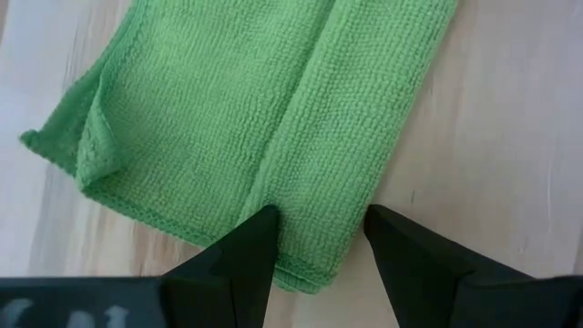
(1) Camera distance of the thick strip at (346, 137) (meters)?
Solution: Approximately 0.099 meters.
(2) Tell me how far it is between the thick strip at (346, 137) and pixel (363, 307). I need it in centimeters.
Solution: About 5.9 centimeters apart.
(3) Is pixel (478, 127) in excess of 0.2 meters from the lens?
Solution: No.
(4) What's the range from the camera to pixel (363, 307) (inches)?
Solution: That's 4.0 inches.
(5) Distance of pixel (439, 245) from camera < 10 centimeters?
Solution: Yes.
